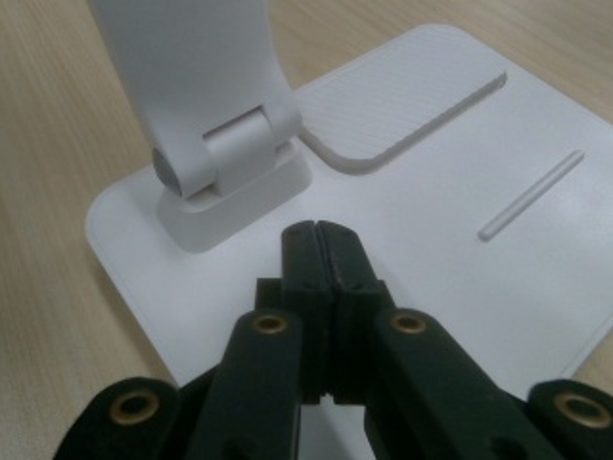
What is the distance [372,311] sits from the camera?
0.075 m

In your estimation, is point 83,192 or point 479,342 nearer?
point 479,342

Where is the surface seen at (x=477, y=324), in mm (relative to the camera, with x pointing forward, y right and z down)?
(113, 45, 25)

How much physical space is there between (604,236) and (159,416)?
0.448 ft

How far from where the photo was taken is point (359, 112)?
0.144 metres

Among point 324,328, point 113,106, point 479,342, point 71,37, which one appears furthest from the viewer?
point 71,37

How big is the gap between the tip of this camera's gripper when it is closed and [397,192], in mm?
39

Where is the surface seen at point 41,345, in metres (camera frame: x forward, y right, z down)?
(0.115, -0.077, 0.034)

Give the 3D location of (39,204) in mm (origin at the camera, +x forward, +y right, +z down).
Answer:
(141, -95, -9)

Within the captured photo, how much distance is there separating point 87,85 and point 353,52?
12.3 cm

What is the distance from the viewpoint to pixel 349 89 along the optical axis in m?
0.150

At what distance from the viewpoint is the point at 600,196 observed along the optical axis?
0.140 m

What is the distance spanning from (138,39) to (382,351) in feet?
0.247

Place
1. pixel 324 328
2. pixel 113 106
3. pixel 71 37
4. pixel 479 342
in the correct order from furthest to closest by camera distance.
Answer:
1. pixel 71 37
2. pixel 113 106
3. pixel 479 342
4. pixel 324 328

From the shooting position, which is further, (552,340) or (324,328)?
(552,340)

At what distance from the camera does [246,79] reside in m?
0.099

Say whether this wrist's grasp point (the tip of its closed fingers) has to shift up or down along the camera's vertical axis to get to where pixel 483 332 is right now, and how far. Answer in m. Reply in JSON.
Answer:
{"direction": "down", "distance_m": 0.020}

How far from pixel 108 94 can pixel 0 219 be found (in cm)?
6.9

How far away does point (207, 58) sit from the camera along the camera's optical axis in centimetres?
9.2

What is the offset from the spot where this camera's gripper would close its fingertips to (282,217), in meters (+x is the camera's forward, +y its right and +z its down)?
(0.012, -0.008, -0.010)

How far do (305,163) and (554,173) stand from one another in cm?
8.3

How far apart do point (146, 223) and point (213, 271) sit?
26 millimetres

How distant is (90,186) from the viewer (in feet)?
0.480

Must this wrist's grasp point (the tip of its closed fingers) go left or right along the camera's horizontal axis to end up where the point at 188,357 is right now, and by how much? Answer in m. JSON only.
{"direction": "left", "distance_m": 0.030}

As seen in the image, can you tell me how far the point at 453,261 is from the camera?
4.83 inches

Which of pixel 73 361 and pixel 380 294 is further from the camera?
pixel 73 361

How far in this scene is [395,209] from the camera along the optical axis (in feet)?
0.426
